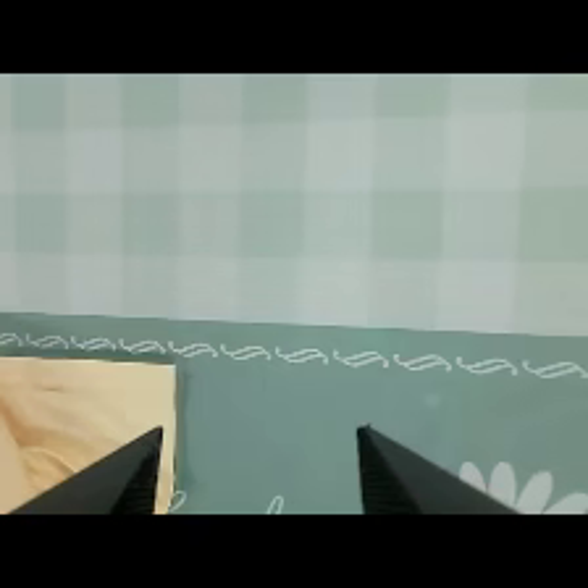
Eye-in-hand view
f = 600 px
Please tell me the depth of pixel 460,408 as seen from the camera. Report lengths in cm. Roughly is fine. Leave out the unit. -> 35
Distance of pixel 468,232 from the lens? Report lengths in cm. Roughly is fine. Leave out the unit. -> 34
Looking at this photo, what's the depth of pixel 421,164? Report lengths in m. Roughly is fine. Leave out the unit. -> 0.35
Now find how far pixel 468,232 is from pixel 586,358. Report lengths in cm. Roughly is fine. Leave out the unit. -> 9
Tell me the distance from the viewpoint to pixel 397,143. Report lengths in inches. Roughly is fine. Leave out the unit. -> 14
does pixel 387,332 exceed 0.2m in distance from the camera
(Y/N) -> Y
